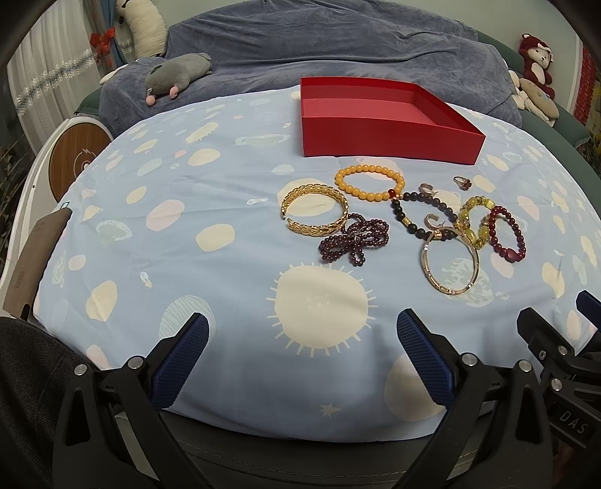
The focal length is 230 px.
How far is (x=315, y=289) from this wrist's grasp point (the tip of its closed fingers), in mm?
26

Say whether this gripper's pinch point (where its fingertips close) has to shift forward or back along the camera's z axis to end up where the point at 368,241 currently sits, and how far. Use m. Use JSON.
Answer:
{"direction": "forward", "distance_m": 0.042}

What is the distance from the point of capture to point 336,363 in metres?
0.123

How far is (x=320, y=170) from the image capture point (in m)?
0.236

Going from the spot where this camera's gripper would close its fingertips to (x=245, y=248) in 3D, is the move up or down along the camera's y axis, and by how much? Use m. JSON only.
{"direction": "up", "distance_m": 0.032}

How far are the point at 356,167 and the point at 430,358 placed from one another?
20.3 cm

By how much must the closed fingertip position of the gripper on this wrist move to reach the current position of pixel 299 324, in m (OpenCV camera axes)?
(-0.001, 0.016, 0.009)

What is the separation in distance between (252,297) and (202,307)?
0.038 metres

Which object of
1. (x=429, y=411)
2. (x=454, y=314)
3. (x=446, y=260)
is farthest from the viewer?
(x=446, y=260)

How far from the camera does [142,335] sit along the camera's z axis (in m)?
0.135

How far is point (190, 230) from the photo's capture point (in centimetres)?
19.6

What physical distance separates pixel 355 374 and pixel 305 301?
0.058 m

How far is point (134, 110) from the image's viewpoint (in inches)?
30.35

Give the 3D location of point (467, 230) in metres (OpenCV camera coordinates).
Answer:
(0.150, -0.013, 0.169)

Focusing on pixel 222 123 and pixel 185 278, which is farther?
pixel 222 123

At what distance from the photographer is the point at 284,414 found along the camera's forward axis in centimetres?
10.6

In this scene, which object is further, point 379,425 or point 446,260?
point 446,260

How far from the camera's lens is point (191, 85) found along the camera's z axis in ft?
2.705

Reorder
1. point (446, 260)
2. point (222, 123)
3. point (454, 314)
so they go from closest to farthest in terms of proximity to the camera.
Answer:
point (454, 314)
point (446, 260)
point (222, 123)

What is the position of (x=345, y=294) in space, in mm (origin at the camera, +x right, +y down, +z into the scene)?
(30, 33, 151)

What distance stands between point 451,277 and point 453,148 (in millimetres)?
182

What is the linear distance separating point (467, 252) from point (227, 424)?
0.733 feet

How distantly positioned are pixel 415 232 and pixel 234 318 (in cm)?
15.7

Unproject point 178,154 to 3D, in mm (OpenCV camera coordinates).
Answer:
(-185, -135, 295)

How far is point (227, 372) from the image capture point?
122 millimetres

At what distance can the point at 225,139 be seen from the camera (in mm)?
303

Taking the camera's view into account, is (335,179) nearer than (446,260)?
No
